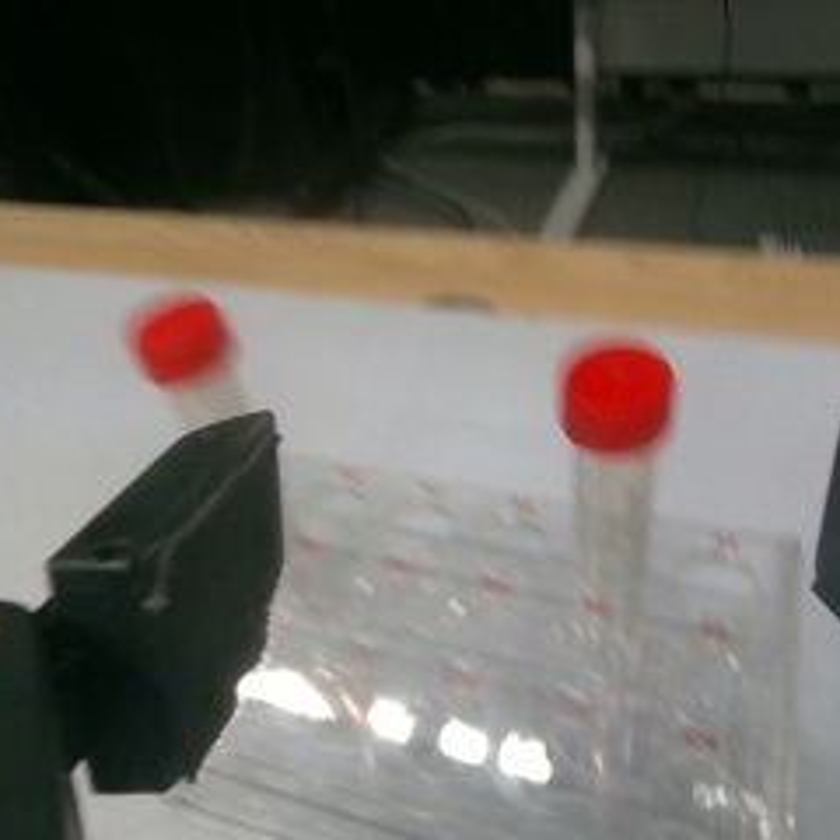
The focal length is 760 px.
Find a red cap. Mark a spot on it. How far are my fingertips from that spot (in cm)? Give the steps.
Where the fingertips would meet: pixel (534, 477), depth ≈ 11.2 cm
Red cap: pixel (617, 376), depth ≈ 13.4 cm
Forward = object depth − fingertip depth = 13.4 − 11.2 = 2.2 cm
Right of the fingertips ≈ 1.6 cm
Down from the fingertips ≈ -1.6 cm
Distance = √(forward² + right² + down²) = √(2.2² + 1.6² + (-1.6)²) = 3.2 cm
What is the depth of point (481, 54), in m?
2.052
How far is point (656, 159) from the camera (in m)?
1.734
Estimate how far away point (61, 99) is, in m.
1.439
